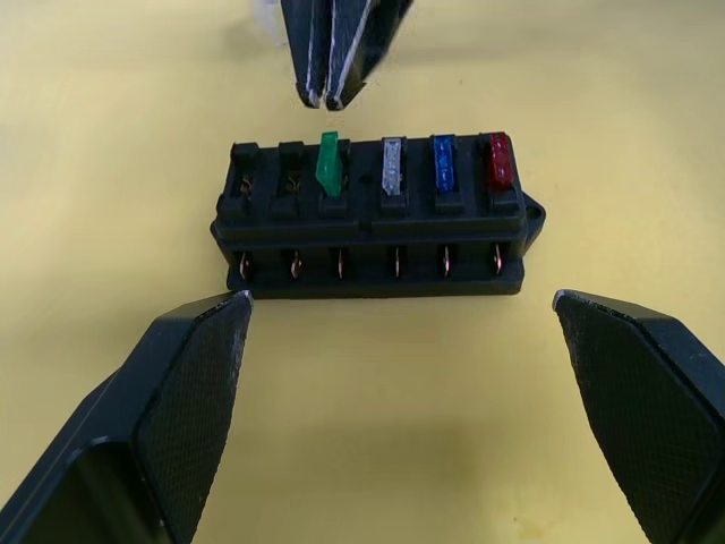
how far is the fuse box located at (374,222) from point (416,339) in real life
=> approx. 0.038 metres
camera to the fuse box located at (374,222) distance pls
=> approx. 0.128 metres
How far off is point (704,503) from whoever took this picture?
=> approx. 0.060 metres
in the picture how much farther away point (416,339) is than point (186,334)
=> approx. 0.067 metres
